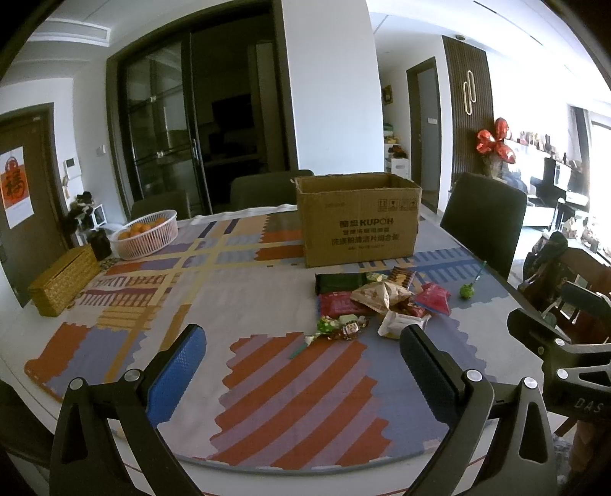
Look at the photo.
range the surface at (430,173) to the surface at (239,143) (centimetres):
285
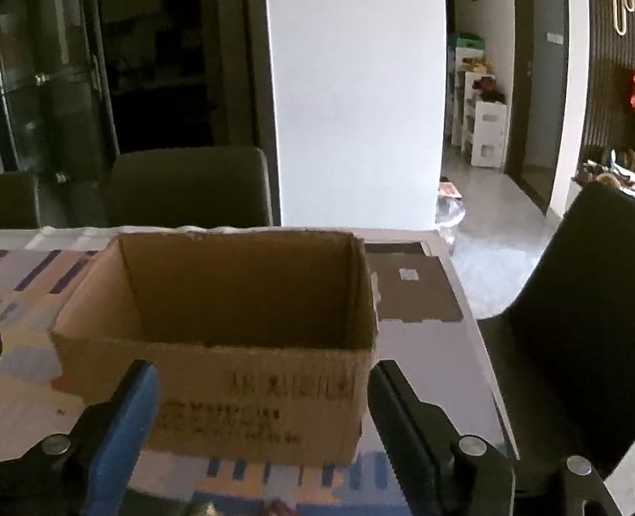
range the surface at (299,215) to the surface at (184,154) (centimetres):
77
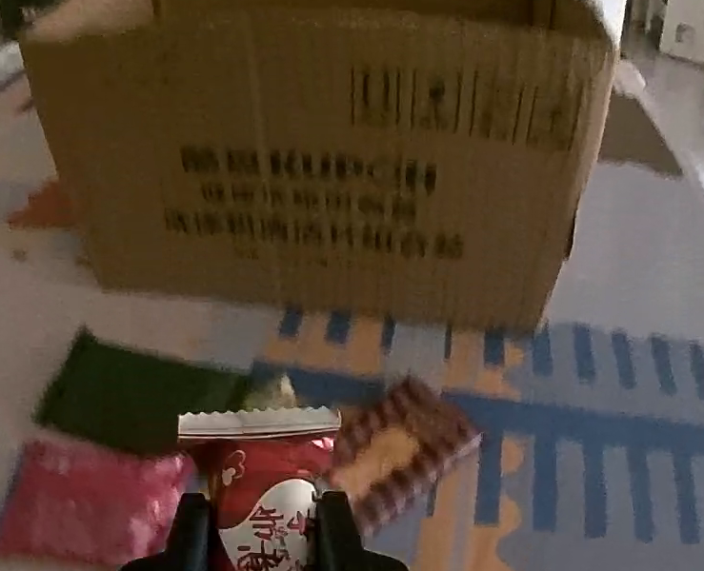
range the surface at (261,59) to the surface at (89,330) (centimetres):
15
